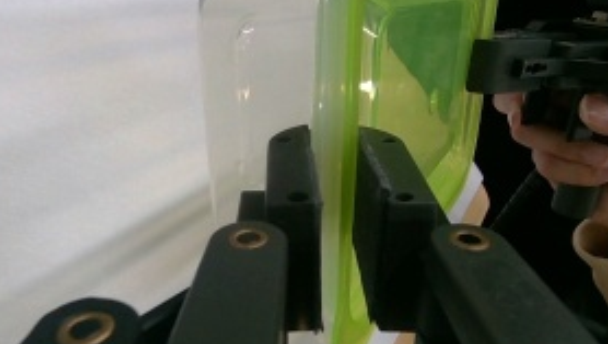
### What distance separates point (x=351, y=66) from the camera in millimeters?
100

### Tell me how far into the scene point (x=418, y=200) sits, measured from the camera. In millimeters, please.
81

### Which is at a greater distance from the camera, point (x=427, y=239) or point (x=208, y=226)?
point (x=208, y=226)

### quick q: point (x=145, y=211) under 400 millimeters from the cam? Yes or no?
Yes

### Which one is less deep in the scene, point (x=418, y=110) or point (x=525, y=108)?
point (x=418, y=110)

